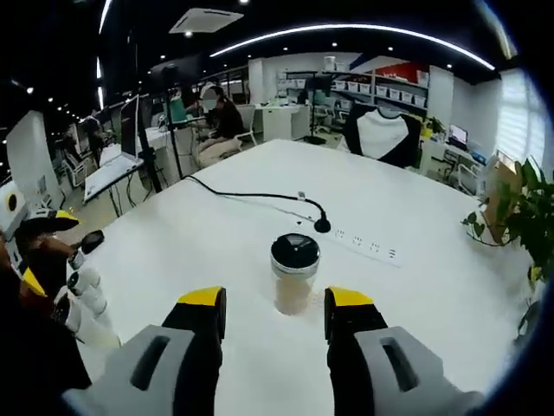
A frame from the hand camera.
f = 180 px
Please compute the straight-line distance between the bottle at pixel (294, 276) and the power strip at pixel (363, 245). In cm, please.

24

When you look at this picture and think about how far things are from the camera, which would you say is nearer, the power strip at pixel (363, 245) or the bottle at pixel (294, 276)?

bottle

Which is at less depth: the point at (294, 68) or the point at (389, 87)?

point at (389, 87)

